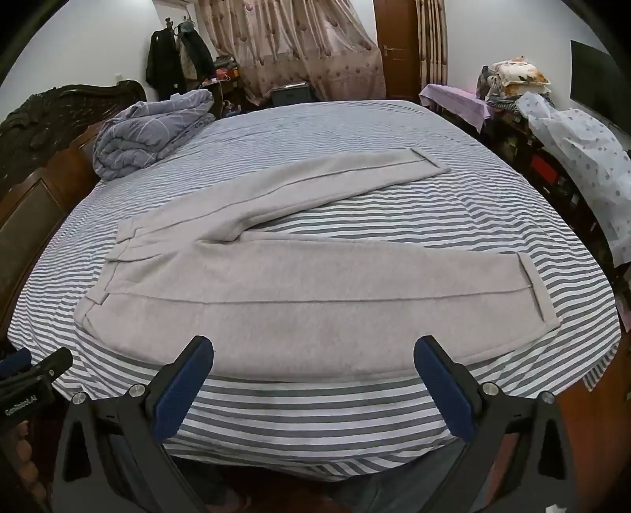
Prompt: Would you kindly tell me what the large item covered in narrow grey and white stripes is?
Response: It is a bed covered with a striped sheet.

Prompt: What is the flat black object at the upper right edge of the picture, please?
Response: A wall-mounted television screen.

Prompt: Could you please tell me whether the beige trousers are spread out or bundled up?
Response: The beige trousers are laid out flat with the legs extended.

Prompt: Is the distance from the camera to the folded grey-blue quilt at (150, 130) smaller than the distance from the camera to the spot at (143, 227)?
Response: No.

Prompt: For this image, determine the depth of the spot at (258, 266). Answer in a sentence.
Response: Relative to the camera, the spot at (258, 266) sits at a depth of 362 mm.

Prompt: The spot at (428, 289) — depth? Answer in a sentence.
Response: In this image, the depth of the spot at (428, 289) is roughly 307 mm.

